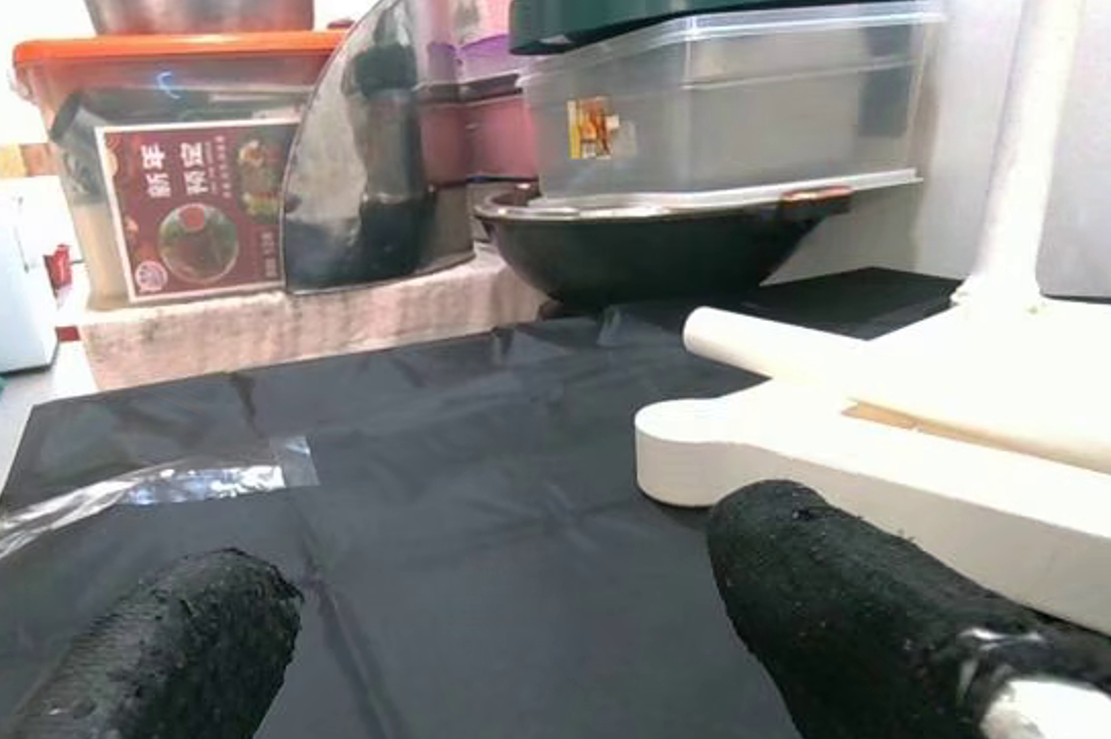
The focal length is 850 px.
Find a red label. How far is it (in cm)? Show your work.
Pixel: (195, 188)
Opposite edges: (113, 215), (280, 206)
Apparent span = √((280 - 113)² + (215 - 206)²) = 167 px
True span ≈ 18.5 cm
Distance from the camera = focal length × true span / apparent span = 850 × 18.5 / 167 = 94.2 cm
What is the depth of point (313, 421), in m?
0.53
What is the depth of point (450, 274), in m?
1.07
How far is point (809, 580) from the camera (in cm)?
8.4
